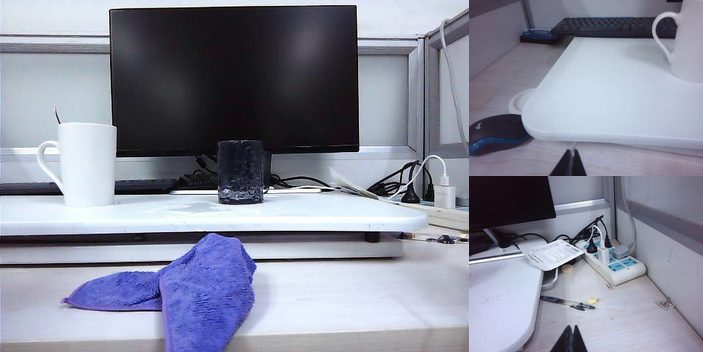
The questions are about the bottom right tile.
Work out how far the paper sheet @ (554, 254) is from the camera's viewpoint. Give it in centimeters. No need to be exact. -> about 47 centimeters
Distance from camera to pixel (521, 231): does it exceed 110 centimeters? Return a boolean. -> false
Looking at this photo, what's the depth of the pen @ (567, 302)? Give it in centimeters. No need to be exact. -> about 37 centimeters
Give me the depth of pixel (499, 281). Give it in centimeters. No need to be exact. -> about 38 centimeters
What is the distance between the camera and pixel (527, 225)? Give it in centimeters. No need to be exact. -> about 61 centimeters
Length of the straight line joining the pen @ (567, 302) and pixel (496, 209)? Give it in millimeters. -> about 339 millimeters
